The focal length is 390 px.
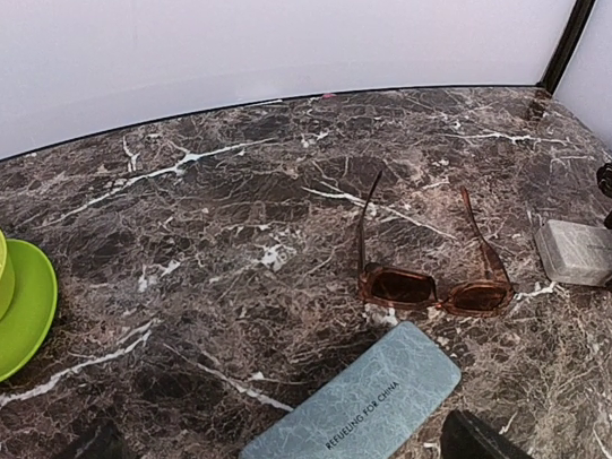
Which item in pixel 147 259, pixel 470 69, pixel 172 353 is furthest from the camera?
pixel 470 69

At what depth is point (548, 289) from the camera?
0.359 metres

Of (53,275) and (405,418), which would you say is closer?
(405,418)

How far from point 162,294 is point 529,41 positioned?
31.37 inches

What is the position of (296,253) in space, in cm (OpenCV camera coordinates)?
(-0.8, 2.2, 35.3)

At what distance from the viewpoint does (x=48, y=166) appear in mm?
391

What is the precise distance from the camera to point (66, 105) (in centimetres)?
41.3

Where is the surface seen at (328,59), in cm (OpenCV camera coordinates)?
(3.5, -24.6, 52.6)

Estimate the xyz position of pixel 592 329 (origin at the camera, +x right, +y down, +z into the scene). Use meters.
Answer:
(0.310, 0.104, 0.331)

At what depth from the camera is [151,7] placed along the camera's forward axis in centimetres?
37.2

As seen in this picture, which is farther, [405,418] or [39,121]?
[39,121]

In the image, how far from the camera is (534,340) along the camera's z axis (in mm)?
318

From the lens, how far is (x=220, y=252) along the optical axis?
0.344 meters

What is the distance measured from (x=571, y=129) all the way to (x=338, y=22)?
0.486m

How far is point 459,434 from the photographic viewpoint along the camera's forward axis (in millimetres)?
84

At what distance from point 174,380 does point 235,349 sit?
0.174ft

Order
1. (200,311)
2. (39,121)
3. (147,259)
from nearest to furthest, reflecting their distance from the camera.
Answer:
(200,311) → (147,259) → (39,121)

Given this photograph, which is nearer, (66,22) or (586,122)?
(66,22)

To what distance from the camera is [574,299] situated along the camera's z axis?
35.5 centimetres

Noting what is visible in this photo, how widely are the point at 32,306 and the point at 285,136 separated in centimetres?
33.7

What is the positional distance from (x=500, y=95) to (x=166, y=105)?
57.6 cm

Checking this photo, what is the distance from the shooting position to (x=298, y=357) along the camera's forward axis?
0.949 ft

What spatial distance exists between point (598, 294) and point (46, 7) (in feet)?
2.318
